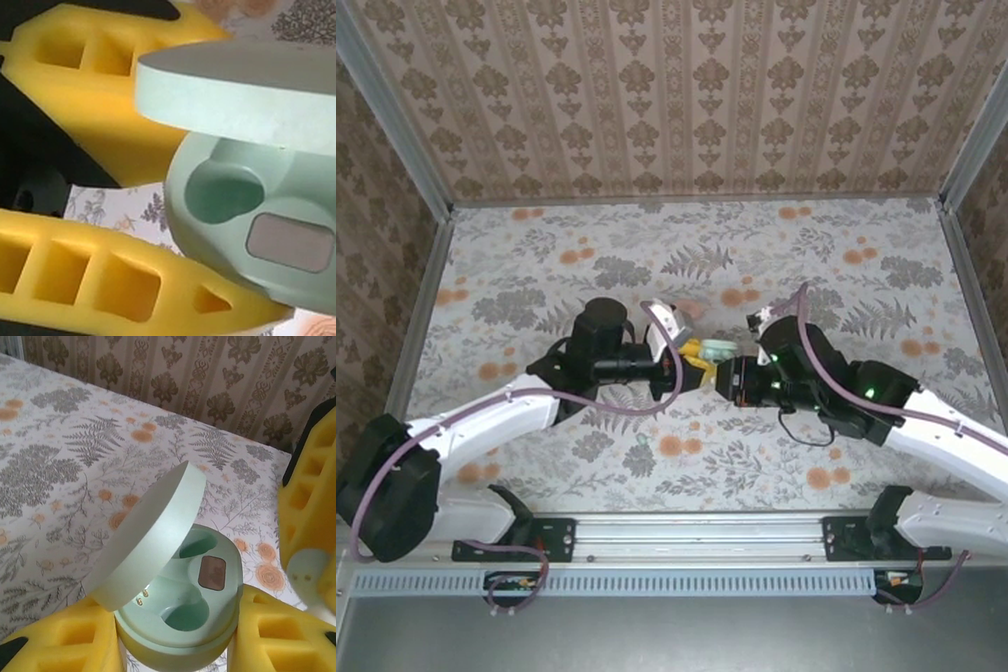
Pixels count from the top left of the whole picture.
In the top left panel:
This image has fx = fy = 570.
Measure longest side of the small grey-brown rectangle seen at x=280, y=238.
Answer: 0.6 inches.
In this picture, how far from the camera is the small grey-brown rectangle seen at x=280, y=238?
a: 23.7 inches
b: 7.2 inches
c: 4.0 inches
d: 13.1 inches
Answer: c
